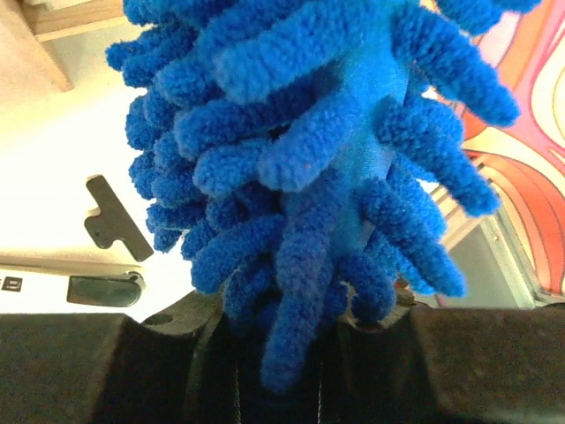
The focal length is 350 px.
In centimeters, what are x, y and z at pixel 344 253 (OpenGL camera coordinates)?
(1.4, -0.9, -7.7)

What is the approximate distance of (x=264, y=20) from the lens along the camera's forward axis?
63mm

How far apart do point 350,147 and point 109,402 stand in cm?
5.6

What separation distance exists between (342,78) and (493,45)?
1.569ft

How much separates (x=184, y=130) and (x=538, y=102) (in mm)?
505

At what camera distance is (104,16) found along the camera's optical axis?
0.835 ft

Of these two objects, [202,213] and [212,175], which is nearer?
[212,175]

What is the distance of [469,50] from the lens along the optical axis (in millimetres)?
62

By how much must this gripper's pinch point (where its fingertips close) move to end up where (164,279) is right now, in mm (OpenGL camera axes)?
(-131, -59, -240)

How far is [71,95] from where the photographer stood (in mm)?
353

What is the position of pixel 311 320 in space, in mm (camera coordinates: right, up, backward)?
(6, -22, -69)

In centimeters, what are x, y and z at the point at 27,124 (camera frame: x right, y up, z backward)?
(-25.3, 8.6, -34.1)

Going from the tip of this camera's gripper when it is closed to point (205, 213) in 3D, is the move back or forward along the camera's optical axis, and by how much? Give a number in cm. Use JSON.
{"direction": "back", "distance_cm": 5.9}

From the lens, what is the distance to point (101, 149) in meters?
0.36

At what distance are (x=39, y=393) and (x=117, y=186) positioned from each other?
1.240 ft

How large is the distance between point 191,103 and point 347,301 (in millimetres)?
54

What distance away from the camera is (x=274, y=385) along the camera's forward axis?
7.0 centimetres

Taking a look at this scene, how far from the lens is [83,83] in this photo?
35.6 centimetres

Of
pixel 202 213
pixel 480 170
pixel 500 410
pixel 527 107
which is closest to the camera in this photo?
pixel 500 410

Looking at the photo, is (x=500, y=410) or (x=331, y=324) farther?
(x=331, y=324)

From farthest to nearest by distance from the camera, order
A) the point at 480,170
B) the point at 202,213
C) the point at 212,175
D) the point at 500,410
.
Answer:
the point at 480,170 → the point at 202,213 → the point at 212,175 → the point at 500,410

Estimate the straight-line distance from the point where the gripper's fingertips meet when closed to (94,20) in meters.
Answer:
0.23

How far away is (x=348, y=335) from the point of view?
0.210ft

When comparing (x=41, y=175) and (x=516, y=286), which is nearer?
(x=41, y=175)

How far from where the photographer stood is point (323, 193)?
0.07 meters

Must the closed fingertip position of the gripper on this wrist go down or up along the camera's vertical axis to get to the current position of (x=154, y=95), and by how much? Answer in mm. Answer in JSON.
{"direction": "up", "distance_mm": 44}

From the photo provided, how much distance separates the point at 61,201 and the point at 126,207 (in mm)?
62
